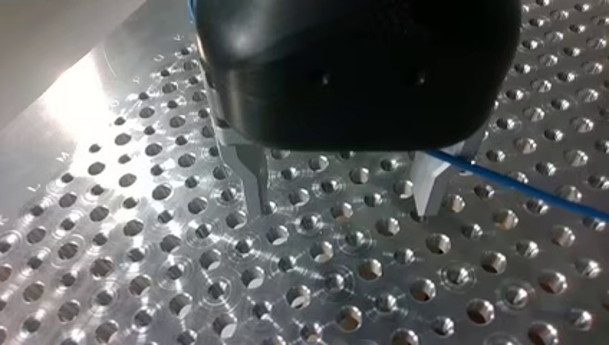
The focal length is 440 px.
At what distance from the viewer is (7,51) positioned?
288 mm

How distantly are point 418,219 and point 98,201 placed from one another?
0.144 m

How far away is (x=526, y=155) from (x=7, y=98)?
0.282 meters

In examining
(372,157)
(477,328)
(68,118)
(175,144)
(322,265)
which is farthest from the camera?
(68,118)

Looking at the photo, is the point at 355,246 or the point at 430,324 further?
the point at 355,246

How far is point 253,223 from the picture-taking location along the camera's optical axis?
0.604ft

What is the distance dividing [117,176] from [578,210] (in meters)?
0.198

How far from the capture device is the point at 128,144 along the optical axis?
22.1cm

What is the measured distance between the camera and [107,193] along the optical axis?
204 mm

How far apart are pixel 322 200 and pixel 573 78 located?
136 millimetres

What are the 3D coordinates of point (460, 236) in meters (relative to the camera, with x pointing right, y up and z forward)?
(0.058, -0.019, 0.169)

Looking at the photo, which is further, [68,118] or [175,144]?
[68,118]

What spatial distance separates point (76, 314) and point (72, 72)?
6.25 inches

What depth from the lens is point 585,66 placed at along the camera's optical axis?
21.3cm

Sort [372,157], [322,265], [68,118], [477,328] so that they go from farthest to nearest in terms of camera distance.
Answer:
1. [68,118]
2. [372,157]
3. [322,265]
4. [477,328]

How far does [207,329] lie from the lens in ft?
0.525

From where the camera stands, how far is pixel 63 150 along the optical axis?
0.225 m

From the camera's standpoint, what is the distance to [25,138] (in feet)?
0.766

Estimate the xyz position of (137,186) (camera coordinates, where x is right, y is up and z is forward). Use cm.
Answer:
(-8.0, 0.0, 20.4)

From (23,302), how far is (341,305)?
0.128 m

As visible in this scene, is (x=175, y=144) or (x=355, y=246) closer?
(x=355, y=246)

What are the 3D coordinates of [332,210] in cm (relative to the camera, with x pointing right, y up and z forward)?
(1.0, -1.0, 18.3)

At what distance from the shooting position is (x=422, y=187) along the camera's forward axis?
0.516 feet
